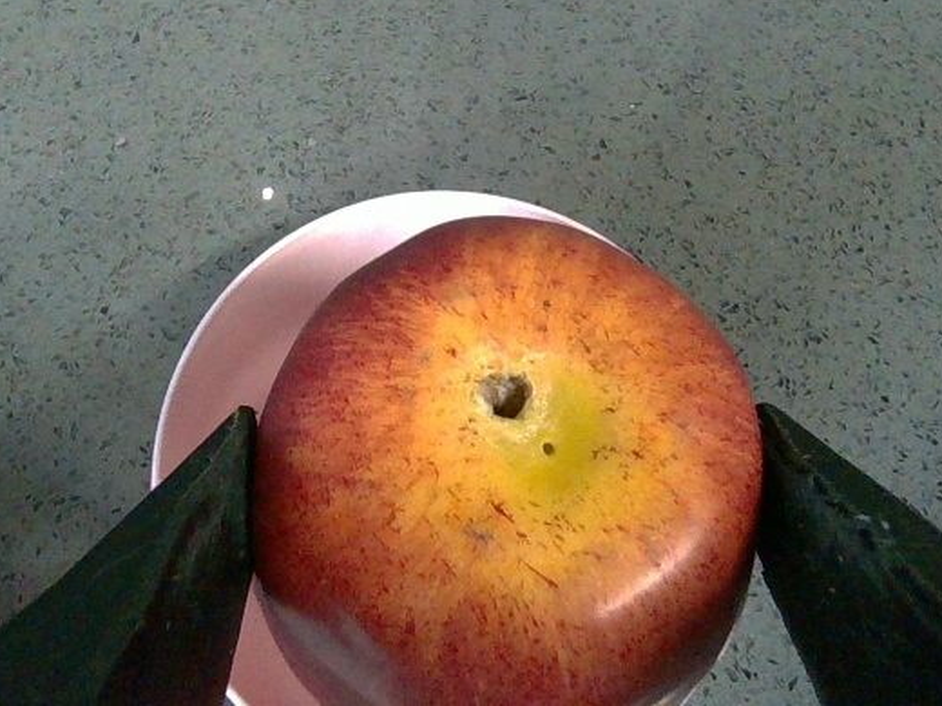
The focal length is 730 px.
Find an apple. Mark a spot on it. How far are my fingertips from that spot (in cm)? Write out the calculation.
Where the fingertips would meet: at (491, 434), depth ≈ 10.2 cm
Apple: at (508, 469), depth ≈ 8.0 cm
Ahead = object depth − fingertip depth = 8.0 − 10.2 = -2.2 cm
Right of the fingertips ≈ 0.0 cm
Down from the fingertips ≈ -0.1 cm
Distance = √(ahead² + right² + down²) = √((-2.2)² + 0.0² + (-0.1)²) = 2.2 cm
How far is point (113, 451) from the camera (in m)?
0.179
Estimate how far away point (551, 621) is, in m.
0.073
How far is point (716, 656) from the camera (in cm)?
8.6
